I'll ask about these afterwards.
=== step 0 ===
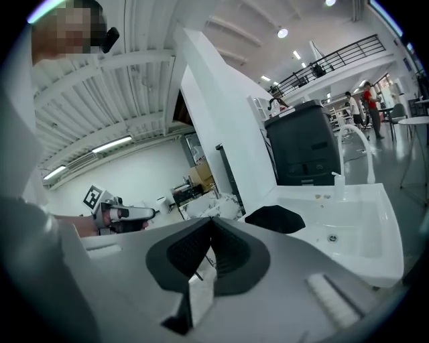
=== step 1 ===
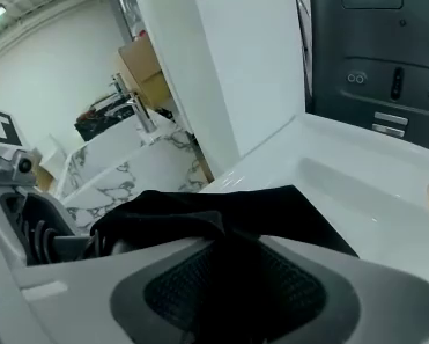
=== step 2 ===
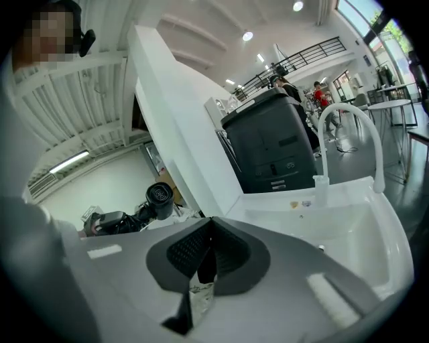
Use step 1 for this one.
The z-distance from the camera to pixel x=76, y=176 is 69.3 centimeters.
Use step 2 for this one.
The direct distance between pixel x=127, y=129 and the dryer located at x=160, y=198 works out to 289.4 centimeters.
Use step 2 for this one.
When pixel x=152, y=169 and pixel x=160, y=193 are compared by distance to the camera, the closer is pixel x=160, y=193.
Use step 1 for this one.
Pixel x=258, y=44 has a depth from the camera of 25.4 centimeters.
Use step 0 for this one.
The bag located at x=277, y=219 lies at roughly 40.2 centimeters from the camera.
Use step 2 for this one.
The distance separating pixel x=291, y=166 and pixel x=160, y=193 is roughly 74.5 centimeters.
